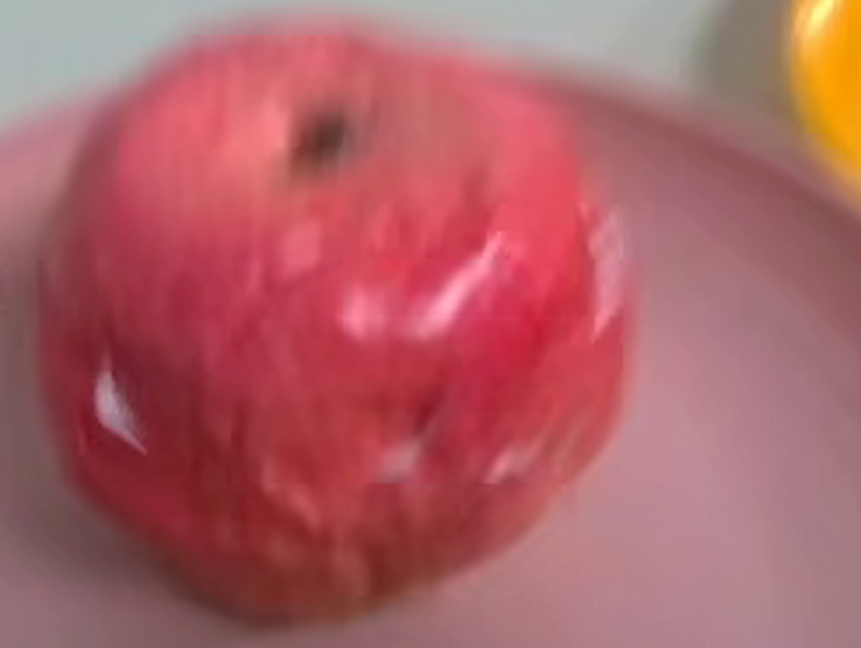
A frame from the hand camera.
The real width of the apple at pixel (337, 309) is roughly 7.7 cm.
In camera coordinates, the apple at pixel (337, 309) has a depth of 16.5 cm.
